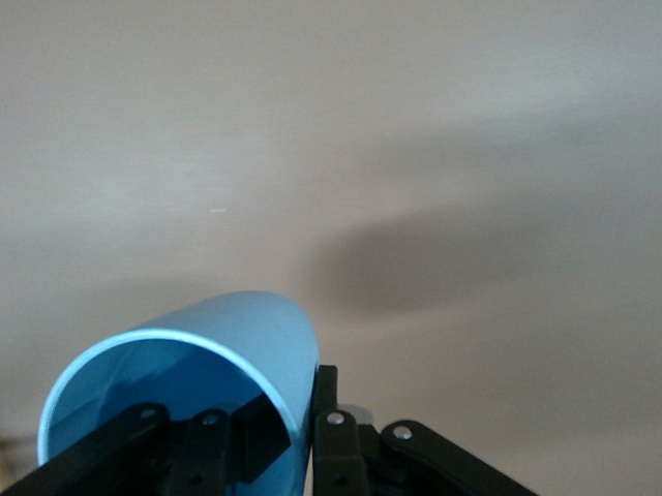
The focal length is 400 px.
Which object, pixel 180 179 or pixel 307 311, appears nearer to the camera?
pixel 180 179

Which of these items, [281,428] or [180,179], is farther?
[180,179]

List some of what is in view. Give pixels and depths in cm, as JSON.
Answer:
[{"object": "small light-blue cup", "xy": [198, 388], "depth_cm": 18.8}]

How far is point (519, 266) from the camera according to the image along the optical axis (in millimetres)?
319

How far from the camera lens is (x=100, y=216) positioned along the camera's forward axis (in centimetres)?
30.8

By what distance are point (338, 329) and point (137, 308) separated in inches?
6.51

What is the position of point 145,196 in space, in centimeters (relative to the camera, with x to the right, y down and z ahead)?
(-14.4, -4.3, 30.5)

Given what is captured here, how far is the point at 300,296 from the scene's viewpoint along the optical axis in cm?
32.3

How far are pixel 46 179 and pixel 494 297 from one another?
1.187 feet

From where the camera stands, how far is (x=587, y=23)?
0.919ft

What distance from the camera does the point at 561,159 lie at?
30.1cm

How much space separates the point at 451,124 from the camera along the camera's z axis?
0.967 ft

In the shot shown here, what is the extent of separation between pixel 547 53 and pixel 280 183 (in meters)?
0.214

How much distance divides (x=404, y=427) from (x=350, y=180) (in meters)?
0.218

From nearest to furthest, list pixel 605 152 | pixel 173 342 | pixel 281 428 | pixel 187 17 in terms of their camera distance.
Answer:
1. pixel 281 428
2. pixel 173 342
3. pixel 187 17
4. pixel 605 152

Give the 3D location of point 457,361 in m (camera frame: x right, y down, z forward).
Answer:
(0.104, 0.092, 0.337)

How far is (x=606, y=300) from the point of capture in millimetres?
326

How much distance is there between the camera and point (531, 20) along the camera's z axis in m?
0.279
